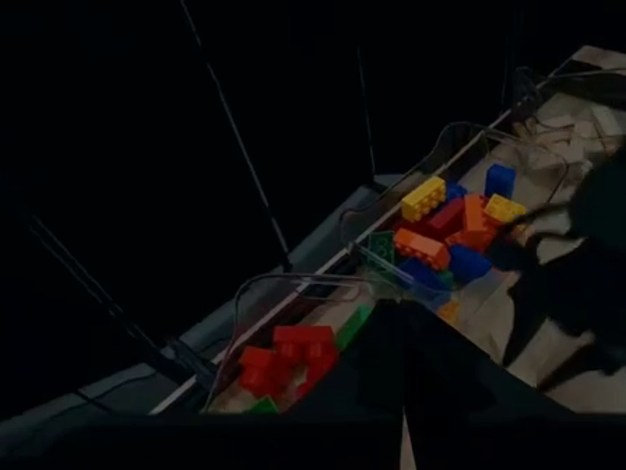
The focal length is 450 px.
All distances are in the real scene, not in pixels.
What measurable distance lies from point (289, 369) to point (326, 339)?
0.053 m

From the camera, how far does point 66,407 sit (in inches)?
60.69

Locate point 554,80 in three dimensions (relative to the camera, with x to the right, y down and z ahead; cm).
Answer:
(44.1, -28.4, 78.9)

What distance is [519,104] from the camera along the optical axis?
70.7cm

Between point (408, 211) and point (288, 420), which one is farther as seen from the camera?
point (408, 211)

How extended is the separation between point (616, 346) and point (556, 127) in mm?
473

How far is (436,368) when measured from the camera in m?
0.069

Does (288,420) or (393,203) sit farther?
(393,203)

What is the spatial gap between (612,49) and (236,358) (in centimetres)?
92.0

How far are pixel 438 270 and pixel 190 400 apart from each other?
1.015 ft

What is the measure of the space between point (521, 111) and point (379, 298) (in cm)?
41.6

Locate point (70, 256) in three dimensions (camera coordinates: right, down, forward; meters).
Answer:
(-0.640, 0.059, 1.272)

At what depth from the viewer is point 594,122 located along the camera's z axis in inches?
27.72

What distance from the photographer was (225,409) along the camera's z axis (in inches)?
19.32

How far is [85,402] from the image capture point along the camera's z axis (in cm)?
155.4

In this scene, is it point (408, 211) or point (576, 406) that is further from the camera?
point (408, 211)

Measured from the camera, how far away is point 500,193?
573 millimetres

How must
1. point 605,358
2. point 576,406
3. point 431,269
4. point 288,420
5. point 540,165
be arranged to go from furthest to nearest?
1. point 540,165
2. point 431,269
3. point 576,406
4. point 605,358
5. point 288,420

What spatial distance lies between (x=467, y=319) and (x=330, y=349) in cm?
16.6

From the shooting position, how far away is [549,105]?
76.5 cm

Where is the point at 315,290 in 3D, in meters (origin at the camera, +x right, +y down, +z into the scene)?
(0.004, 0.068, 0.557)

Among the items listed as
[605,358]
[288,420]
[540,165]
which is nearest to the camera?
[288,420]

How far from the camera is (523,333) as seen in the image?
376 millimetres
